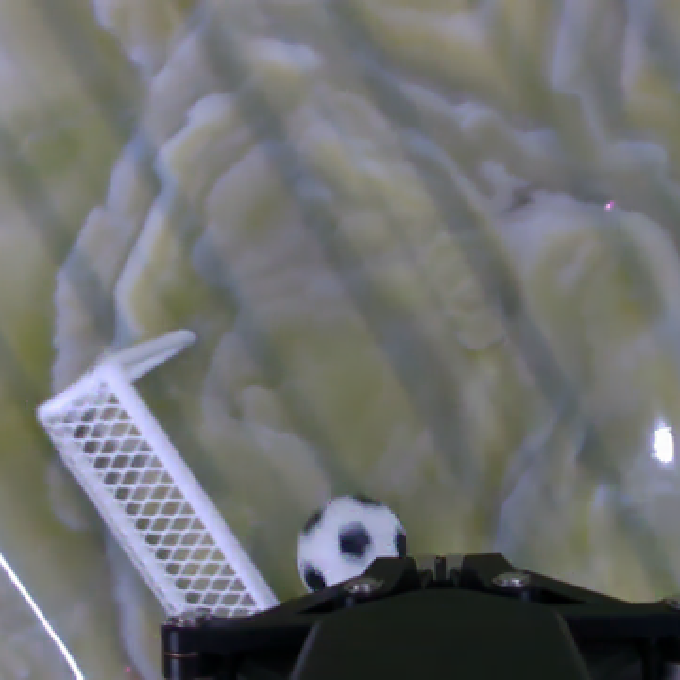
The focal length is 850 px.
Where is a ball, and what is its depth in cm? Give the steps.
Position in the image: (354, 535)
Opposite edges: (297, 558), (396, 516)
Size in the image = sqrt((396 - 297)**2 + (558 - 516)**2) = 108 px
True size ~ 3.8 cm
Depth = focal length * true size / size in the image = 850 * 3.8 / 108 = 29.9 cm
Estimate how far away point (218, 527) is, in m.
0.281
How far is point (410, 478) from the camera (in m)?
0.290
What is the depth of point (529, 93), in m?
0.268
